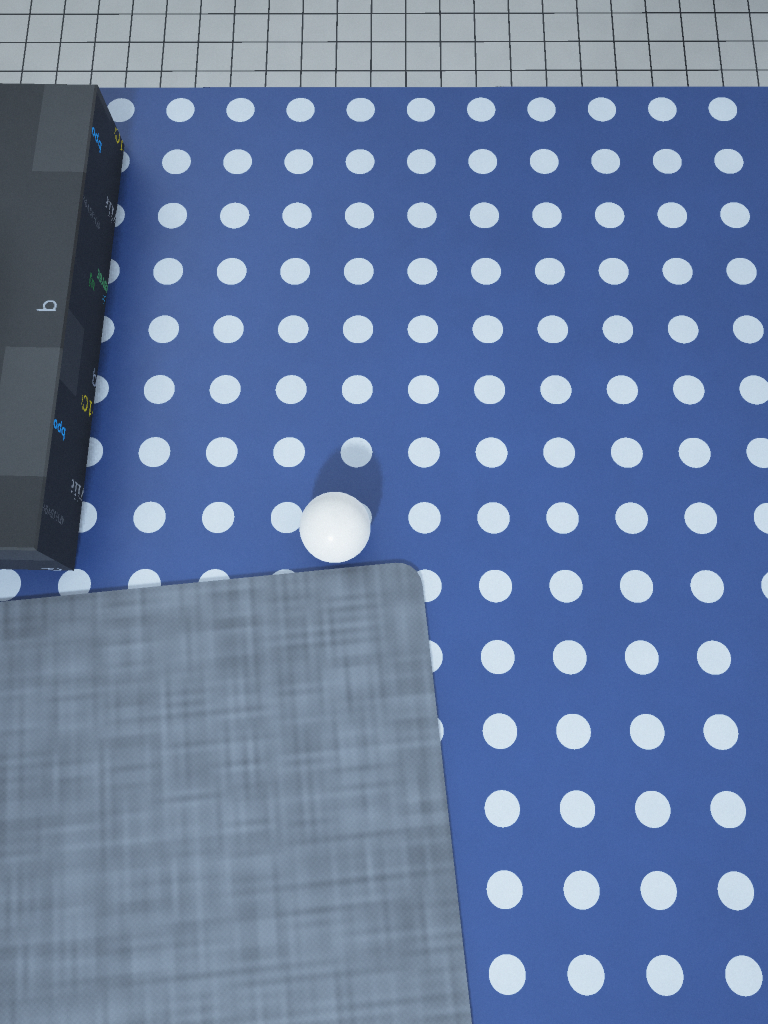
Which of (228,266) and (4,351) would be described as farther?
(228,266)

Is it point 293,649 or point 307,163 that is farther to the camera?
point 307,163

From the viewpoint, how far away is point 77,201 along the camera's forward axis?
31.3 cm

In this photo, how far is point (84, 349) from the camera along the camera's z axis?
31.9 centimetres

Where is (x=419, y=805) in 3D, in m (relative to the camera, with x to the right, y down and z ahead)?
(0.012, 0.099, 0.291)

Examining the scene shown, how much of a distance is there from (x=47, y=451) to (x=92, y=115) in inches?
5.23

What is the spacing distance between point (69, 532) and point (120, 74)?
3.463ft

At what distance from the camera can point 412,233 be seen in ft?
1.15

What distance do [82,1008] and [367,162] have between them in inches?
12.88

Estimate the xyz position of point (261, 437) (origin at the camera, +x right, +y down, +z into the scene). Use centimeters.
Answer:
(-4.6, -2.8, 32.7)

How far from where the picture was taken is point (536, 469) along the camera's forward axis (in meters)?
0.32

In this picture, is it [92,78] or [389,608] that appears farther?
[92,78]

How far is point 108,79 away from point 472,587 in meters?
1.10

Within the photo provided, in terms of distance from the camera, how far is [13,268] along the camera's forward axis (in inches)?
12.06

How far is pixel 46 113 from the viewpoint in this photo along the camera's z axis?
12.71 inches

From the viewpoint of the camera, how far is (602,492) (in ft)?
1.05

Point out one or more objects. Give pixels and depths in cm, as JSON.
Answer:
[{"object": "ball", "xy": [334, 527], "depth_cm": 29.2}]

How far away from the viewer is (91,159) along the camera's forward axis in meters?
0.32
